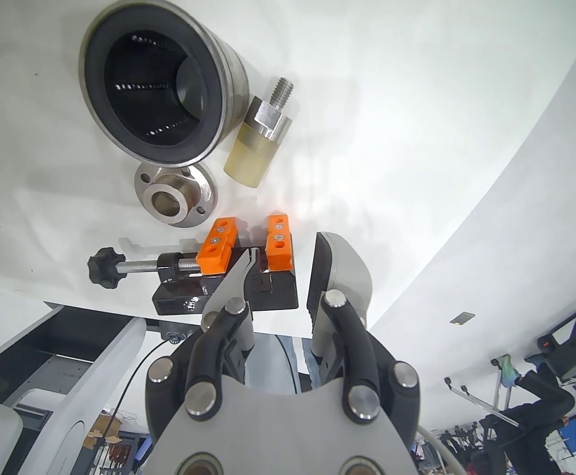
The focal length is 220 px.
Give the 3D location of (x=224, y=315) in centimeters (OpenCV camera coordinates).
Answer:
(-2.4, 2.9, 8.5)

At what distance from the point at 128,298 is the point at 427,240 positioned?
31.0cm

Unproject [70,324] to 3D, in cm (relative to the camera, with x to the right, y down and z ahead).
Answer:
(-52.1, 20.3, 50.2)

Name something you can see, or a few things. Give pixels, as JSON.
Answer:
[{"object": "vise", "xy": [177, 297]}]

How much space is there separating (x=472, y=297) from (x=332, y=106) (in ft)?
4.76

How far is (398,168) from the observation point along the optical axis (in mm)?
159

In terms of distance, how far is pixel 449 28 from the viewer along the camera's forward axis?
108mm

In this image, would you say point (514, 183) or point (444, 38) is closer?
point (444, 38)

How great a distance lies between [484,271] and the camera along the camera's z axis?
1.04 m

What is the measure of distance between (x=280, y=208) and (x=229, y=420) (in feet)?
0.46

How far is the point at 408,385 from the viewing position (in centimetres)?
6.6

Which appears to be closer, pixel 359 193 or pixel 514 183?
pixel 359 193

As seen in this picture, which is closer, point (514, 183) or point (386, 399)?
point (386, 399)

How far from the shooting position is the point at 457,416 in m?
2.18

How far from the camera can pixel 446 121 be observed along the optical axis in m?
0.14

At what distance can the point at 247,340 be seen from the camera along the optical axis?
0.09m

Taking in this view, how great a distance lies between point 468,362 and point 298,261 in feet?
6.75

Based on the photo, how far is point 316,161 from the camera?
6.07 inches
